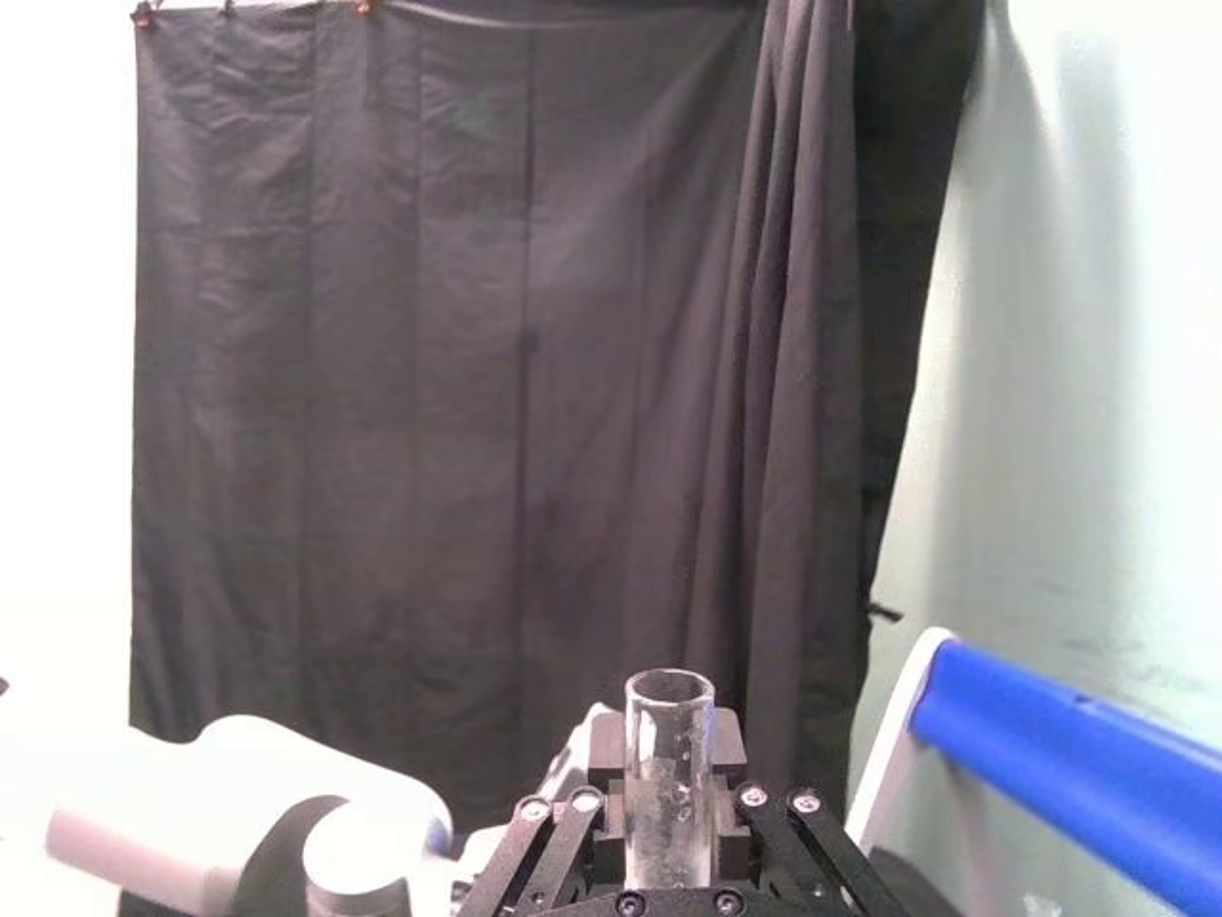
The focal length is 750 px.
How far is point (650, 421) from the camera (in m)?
1.22
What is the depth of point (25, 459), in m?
1.45
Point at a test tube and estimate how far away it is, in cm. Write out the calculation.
Pixel: (676, 765)
Edges: (625, 778), (711, 778)
Apparent size = 711 - 625 = 86 px
Real size ≈ 1.7 cm
Distance from the camera = focal length × real size / apparent size = 750 × 1.7 / 86 = 14.8 cm
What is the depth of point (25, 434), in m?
1.45
